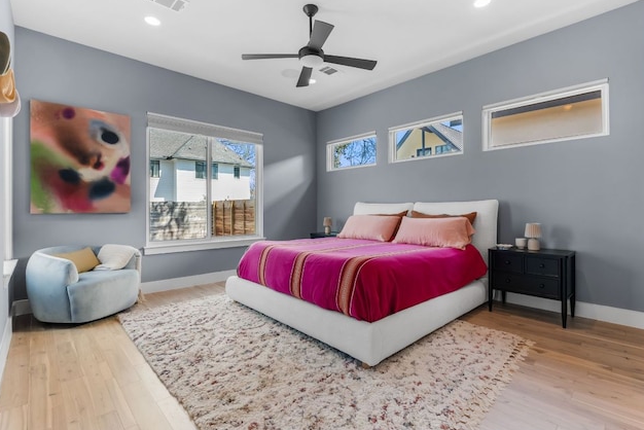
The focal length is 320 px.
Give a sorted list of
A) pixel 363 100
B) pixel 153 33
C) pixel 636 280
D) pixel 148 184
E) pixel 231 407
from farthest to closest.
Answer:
pixel 363 100 → pixel 148 184 → pixel 153 33 → pixel 636 280 → pixel 231 407

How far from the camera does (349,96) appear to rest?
5183 millimetres

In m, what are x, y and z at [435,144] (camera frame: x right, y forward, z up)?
(1.54, 4.27, 0.96)

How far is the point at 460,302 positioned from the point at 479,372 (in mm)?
985

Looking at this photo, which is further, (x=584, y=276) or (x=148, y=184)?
(x=148, y=184)

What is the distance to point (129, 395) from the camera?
1824 millimetres

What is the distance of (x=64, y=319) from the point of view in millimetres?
2810

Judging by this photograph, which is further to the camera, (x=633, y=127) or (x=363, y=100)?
(x=363, y=100)

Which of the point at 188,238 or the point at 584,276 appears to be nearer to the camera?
the point at 584,276

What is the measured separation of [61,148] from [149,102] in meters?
1.14

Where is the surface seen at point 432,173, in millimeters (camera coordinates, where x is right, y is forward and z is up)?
(1487, 4240, 561)

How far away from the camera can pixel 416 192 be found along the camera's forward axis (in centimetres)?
441

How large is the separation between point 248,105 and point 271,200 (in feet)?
5.09

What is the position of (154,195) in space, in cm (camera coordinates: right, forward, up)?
(-222, 419, 25)

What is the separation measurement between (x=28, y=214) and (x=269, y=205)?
296 centimetres

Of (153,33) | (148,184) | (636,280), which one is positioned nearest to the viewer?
(636,280)

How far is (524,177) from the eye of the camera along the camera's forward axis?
134 inches

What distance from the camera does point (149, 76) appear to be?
4016mm

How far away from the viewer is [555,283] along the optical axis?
9.15 ft

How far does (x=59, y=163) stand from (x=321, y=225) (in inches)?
153

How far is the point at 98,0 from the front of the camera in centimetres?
282

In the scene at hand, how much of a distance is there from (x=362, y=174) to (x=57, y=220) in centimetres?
400

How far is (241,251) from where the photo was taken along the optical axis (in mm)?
4950
